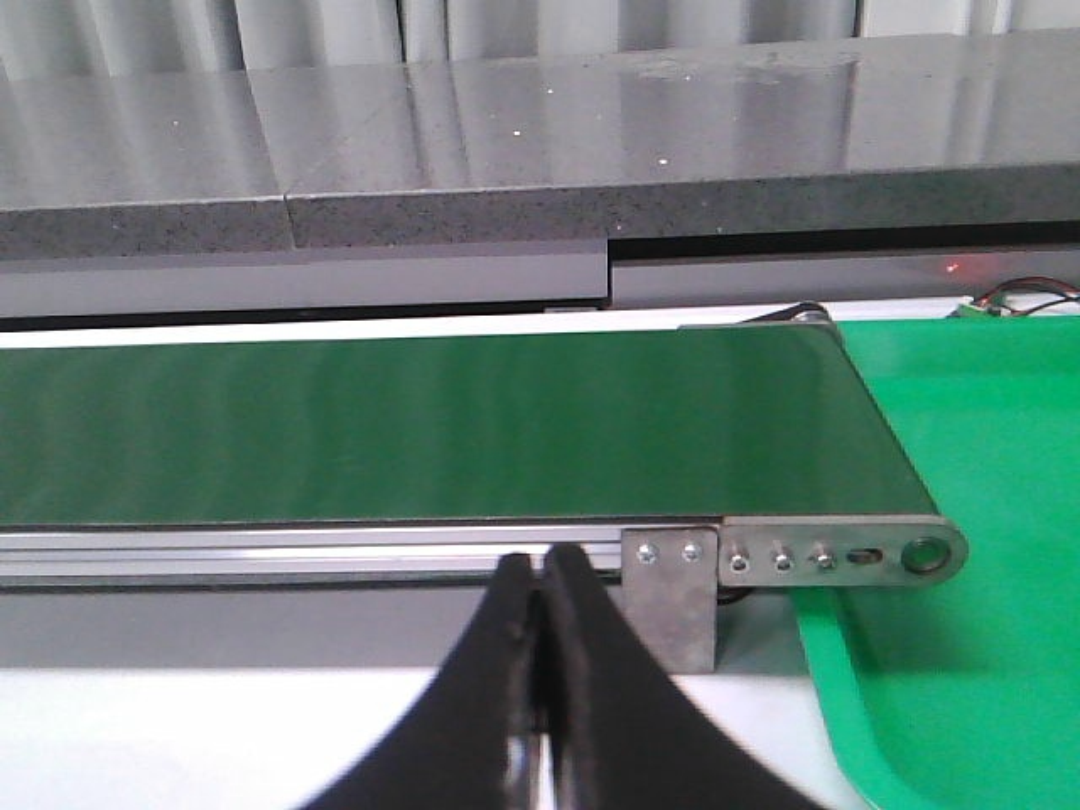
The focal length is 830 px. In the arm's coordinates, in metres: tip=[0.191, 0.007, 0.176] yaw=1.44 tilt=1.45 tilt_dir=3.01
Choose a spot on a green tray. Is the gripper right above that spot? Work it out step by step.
Green tray: at (979, 675)
Spot straight below the gripper: below the picture
Error right in the picture ≈ 0.152 m
Error up in the picture ≈ 0.133 m
Picture right, in the arm's axes = (cos(yaw), sin(yaw)) = (cos(1.44), sin(1.44)) = (0.130, 0.991)
Picture up, in the arm's axes = (-sin(yaw), cos(yaw)) = (-0.991, 0.130)
Move = error right × picture right + error up × picture up = 0.152 × (0.130, 0.991) + 0.133 × (-0.991, 0.130) = (-0.112, 0.168) m
New position = tip + move = (0.191, 0.007) + (-0.112, 0.168) = (0.079, 0.175) m
Length of the move = √((-0.112)² + 0.168²) = 0.202 m
Lined up (within 0.02 m)? 0.202 ≥ 0.02, so no
